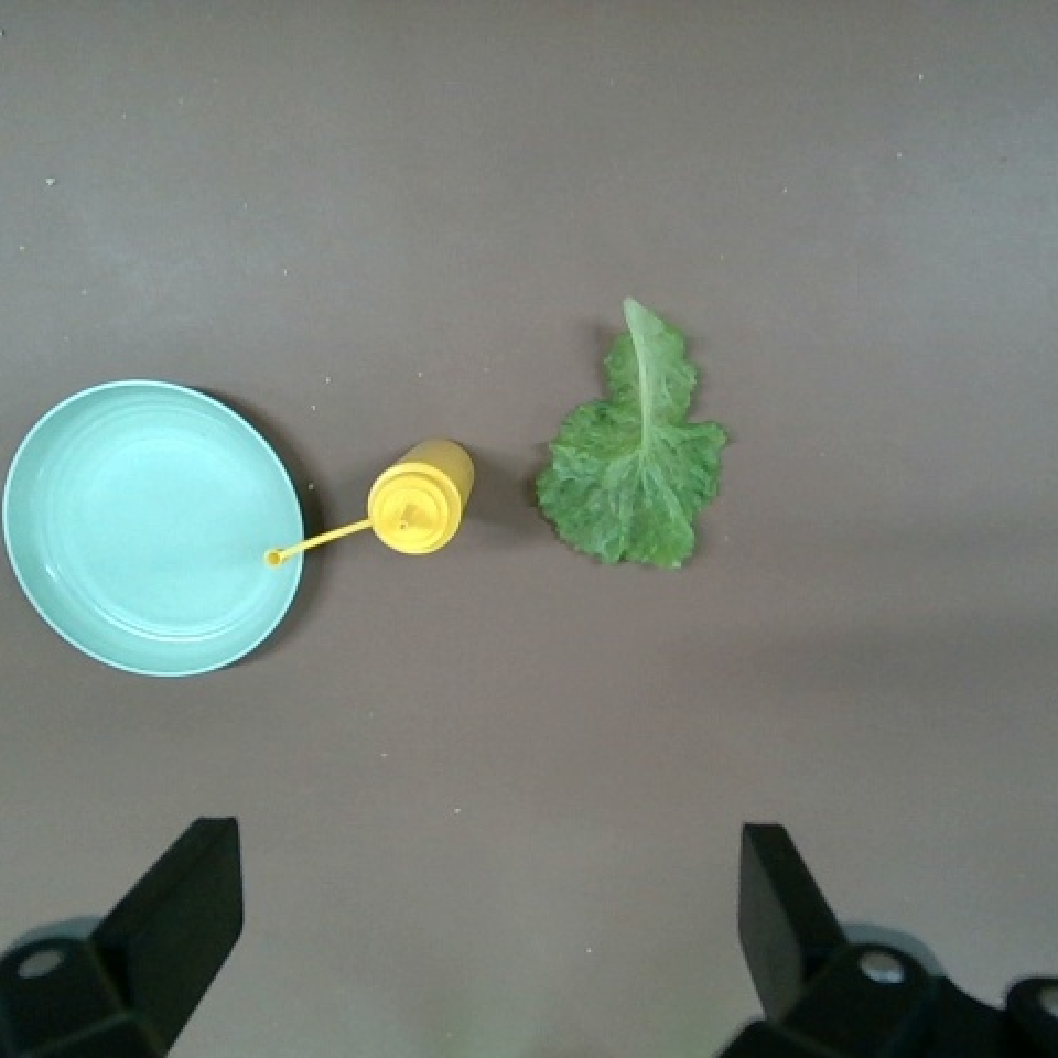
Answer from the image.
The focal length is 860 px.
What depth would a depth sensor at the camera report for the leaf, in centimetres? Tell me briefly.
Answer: Estimated at 54.9 centimeters.
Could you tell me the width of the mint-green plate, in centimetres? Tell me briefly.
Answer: About 19.7 centimeters across.
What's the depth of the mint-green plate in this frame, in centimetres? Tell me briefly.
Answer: Somewhere near 57.1 centimeters.
